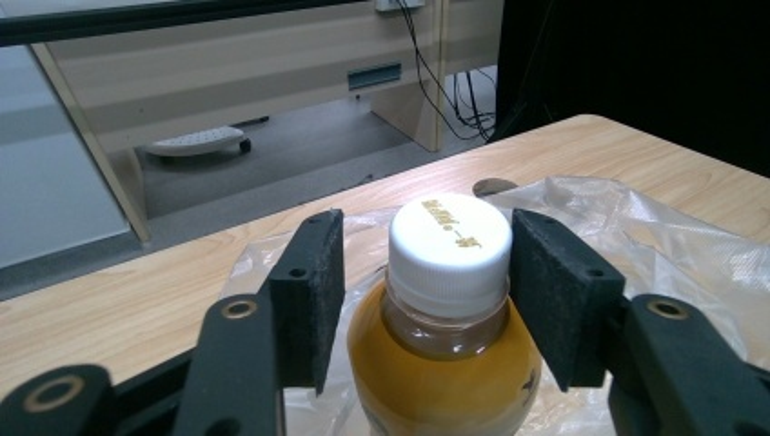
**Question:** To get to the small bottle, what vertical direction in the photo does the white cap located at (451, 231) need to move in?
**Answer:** down

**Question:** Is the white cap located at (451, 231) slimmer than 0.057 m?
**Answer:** yep

